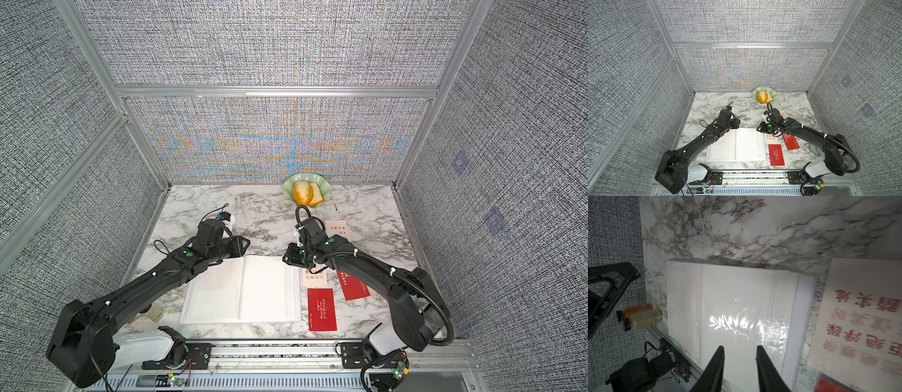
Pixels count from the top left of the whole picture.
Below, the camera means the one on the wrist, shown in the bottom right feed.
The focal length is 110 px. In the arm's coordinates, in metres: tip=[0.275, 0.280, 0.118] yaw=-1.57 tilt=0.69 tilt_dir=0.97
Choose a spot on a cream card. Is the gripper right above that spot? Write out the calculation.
Cream card: at (860, 314)
Where the gripper would land: (776, 319)
Error right in the picture ≈ 0.095 m
Error up in the picture ≈ 0.021 m
Picture right, in the arm's axes = (cos(yaw), sin(yaw)) = (cos(-1.57), sin(-1.57)) = (0.001, -1.000)
Picture up, in the arm's axes = (-sin(yaw), cos(yaw)) = (1.000, 0.001)
Move = error right * picture right + error up * picture up = 0.095 * (0.001, -1.000) + 0.021 * (1.000, 0.001) = (0.021, -0.095) m
New position = tip + move = (0.275, 0.280) + (0.021, -0.095) = (0.296, 0.185) m
Length of the move = sqrt(0.021^2 + (-0.095)^2) = 0.097 m
Lined up (within 0.02 m)? 0.097 >= 0.02, so no
